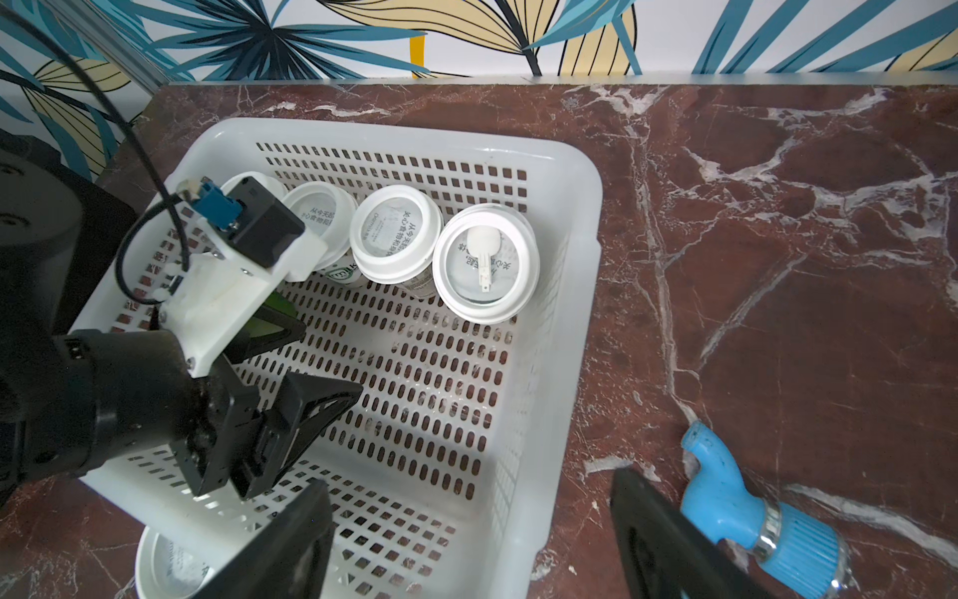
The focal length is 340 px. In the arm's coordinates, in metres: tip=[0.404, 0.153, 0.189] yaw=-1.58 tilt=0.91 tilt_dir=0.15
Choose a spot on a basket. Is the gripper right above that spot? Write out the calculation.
Basket: at (579, 312)
Where the gripper would land: (519, 470)
Gap right in the image: about 0.043 m
Gap up in the image: about 0.071 m
Image right, in the arm's axes = (cos(yaw), sin(yaw)) = (cos(-1.58), sin(-1.58)) = (-0.009, -1.000)
Image up, in the arm's axes = (-sin(yaw), cos(yaw)) = (1.000, -0.009)
Move = gap right * image right + gap up * image up = 0.043 * (-0.009, -1.000) + 0.071 * (1.000, -0.009) = (0.071, -0.044) m
New position = tip + move = (0.404, 0.153) + (0.071, -0.044) = (0.475, 0.109) m
Distance to move = sqrt(0.071^2 + (-0.044)^2) = 0.084 m
Lined up (within 0.02 m)? 0.084 >= 0.02, so no
